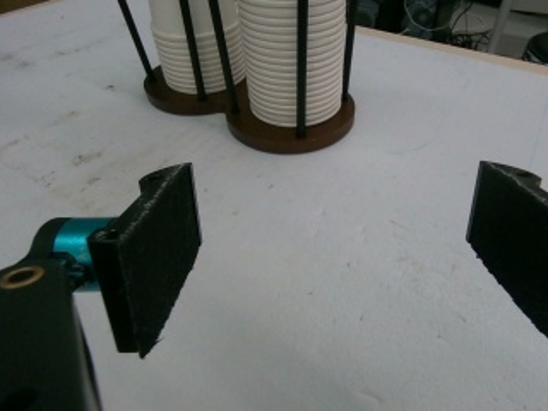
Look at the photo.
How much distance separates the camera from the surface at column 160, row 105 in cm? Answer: 33.2
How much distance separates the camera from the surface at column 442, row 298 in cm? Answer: 18.5
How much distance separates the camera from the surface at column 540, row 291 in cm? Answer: 7.7
